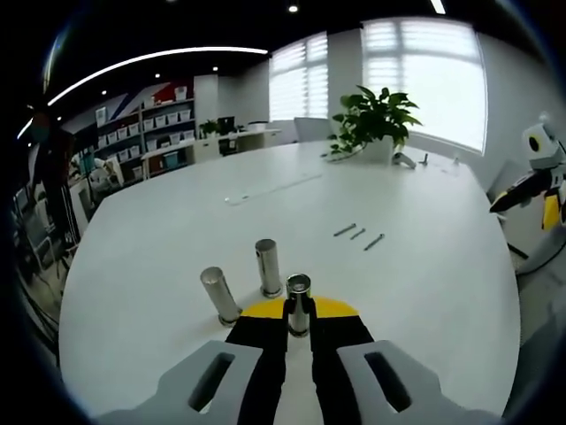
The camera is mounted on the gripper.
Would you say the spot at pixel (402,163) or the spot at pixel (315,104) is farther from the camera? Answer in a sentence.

That's the spot at pixel (315,104).

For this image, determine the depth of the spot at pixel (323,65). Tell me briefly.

Depth: 8.0 feet.

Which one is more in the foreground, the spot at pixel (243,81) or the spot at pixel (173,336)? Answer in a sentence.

The spot at pixel (173,336) is closest.

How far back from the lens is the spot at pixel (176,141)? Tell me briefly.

Close to 12.6 feet.

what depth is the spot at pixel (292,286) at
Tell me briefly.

Roughly 0.3 feet from the viewpoint.

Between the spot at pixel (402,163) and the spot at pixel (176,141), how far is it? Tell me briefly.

Around 16.5 feet, point to point.

